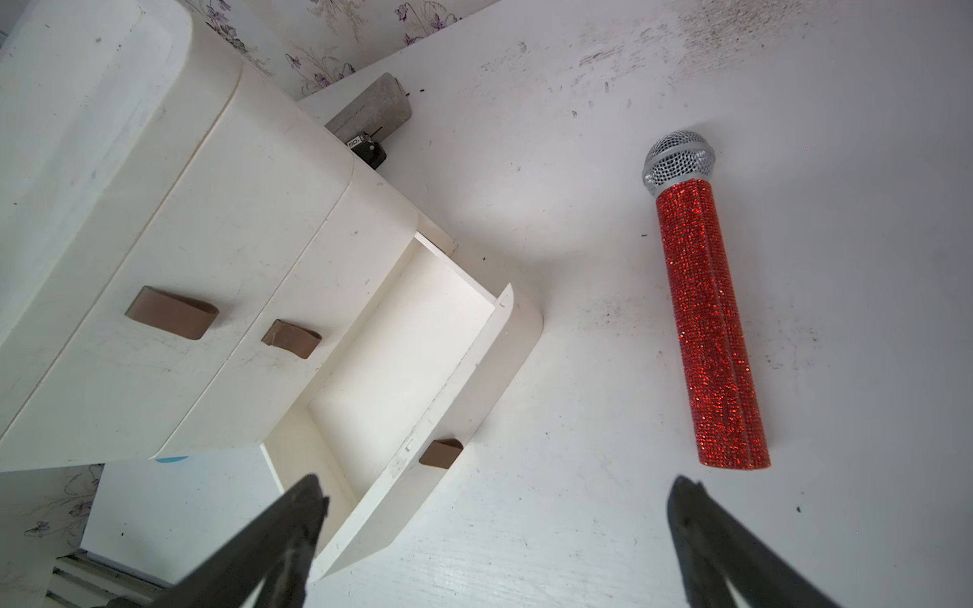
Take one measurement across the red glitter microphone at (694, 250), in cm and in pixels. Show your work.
True span ~ 22.3 cm
Opposite edges: (673, 132), (733, 468)
Apparent span = sqrt((733 - 673)**2 + (468 - 132)**2) = 341 px
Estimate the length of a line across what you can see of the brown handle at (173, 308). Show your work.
True span ~ 2.2 cm
Opposite edges: (166, 330), (178, 294)
Apparent span = sqrt((178 - 166)**2 + (330 - 294)**2) = 38 px
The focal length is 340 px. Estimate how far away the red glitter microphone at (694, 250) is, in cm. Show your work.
Depth = focal length * true span / apparent span = 340 * 22.3 / 341 = 22.2 cm
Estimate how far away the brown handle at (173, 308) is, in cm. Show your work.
Depth = focal length * true span / apparent span = 340 * 2.2 / 38 = 19.7 cm
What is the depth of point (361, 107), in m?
0.47
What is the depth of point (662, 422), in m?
0.26
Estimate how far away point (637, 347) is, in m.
0.28
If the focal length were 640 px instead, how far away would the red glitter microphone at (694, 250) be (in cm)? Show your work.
Depth = focal length * true span / apparent span = 640 * 22.3 / 341 = 41.9 cm
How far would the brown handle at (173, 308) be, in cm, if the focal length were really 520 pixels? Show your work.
Depth = focal length * true span / apparent span = 520 * 2.2 / 38 = 30.1 cm
